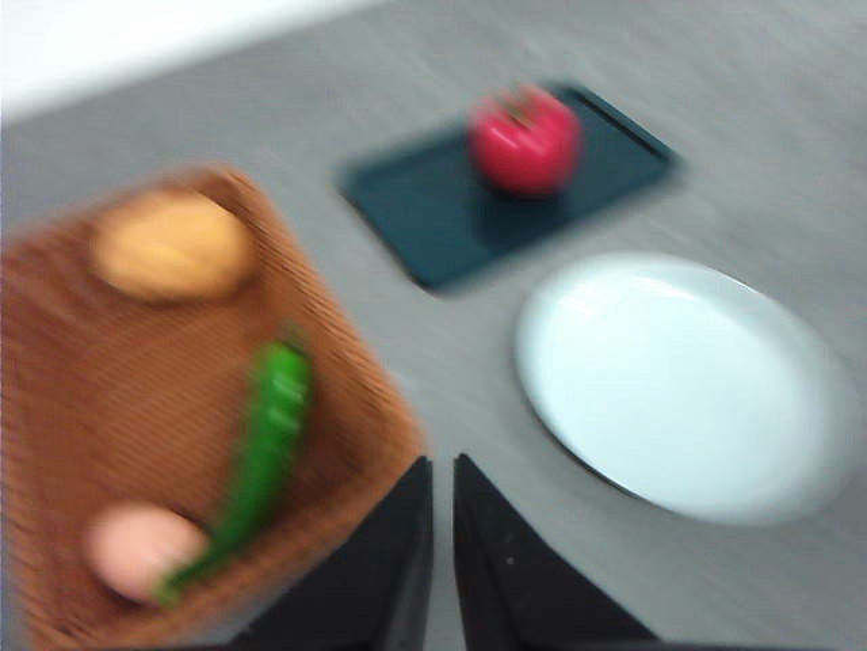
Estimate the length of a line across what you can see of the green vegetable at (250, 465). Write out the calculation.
True size ≈ 14.2 cm
Edge pixels: (199, 579), (304, 349)
Size in the image = √((304 − 199)² + (579 − 349)²) = 253 px
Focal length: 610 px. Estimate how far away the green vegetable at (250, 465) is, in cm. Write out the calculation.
Depth = focal length × true size / size in the image = 610 × 14.2 / 253 = 34.2 cm
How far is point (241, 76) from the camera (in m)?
0.646
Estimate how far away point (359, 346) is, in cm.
35.1
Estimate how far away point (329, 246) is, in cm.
48.8
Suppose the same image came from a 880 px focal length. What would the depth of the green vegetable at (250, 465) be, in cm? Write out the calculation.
Depth = focal length × true size / size in the image = 880 × 14.2 / 253 = 49.4 cm
